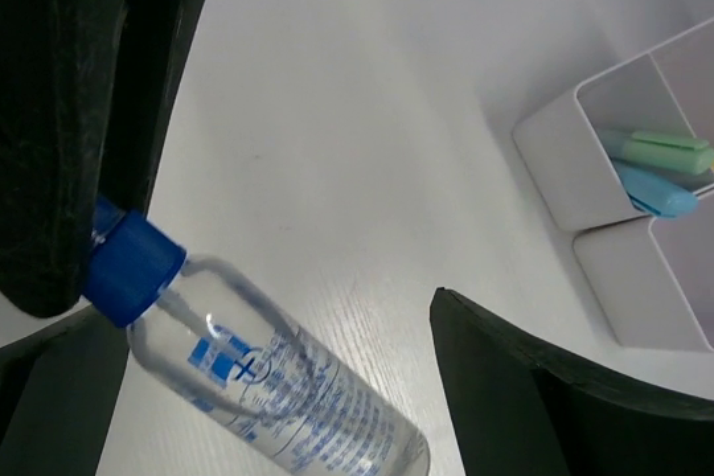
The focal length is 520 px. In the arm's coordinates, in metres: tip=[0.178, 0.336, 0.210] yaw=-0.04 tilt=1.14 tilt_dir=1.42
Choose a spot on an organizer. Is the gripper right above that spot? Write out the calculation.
Organizer: pixel (649, 267)
Going straight down, the gripper lands at: (224, 339)
Gap right in the picture ~ 0.264 m
Gap up in the picture ~ 0.040 m
Picture right, in the arm's axes = (cos(yaw), sin(yaw)) = (cos(-0.04), sin(-0.04)) = (0.999, -0.040)
Picture up, in the arm's axes = (-sin(yaw), cos(yaw)) = (0.040, 0.999)
Move = gap right * picture right + gap up * picture up = 0.264 * (0.999, -0.040) + 0.040 * (0.040, 0.999) = (0.265, 0.029) m
Target = tip + move = (0.178, 0.336) + (0.265, 0.029) = (0.443, 0.365) m
Distance to move = sqrt(0.265**2 + 0.029**2) = 0.267 m
Lined up (within 0.02 m)? 0.267 >= 0.02, so no
